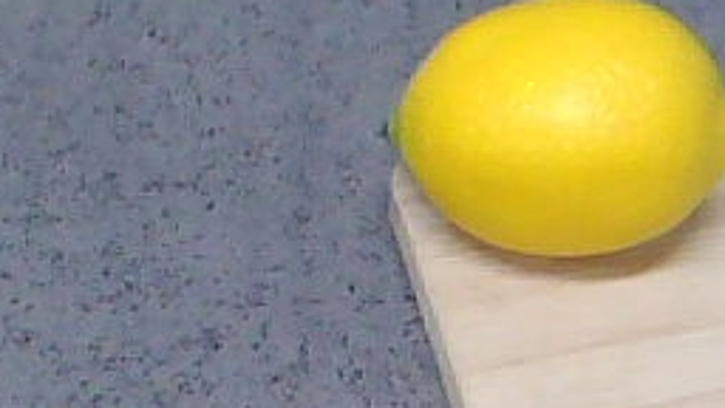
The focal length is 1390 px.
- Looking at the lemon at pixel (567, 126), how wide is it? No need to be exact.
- The lemon at pixel (567, 126) has a width of 3 inches.
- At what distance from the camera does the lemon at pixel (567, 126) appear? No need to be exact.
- Along the camera's viewing axis, the lemon at pixel (567, 126) is 13 inches out.
